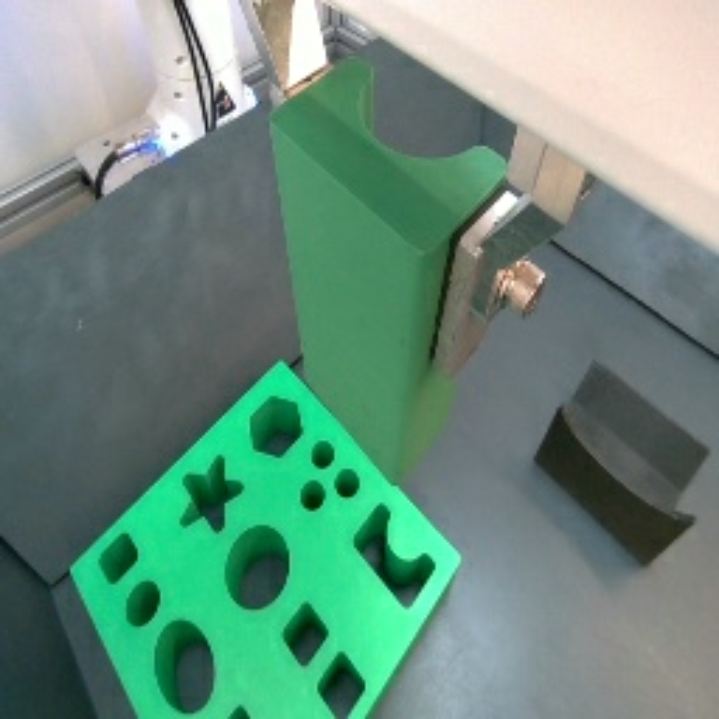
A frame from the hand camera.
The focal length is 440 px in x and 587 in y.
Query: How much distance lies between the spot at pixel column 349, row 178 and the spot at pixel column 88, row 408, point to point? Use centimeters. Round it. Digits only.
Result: 38
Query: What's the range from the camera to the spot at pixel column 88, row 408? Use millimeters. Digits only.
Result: 405
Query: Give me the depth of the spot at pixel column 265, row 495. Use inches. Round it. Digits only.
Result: 15
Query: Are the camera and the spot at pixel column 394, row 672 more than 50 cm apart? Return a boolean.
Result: False
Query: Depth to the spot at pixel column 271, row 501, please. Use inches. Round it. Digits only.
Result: 15
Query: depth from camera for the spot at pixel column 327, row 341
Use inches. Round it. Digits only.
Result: 7
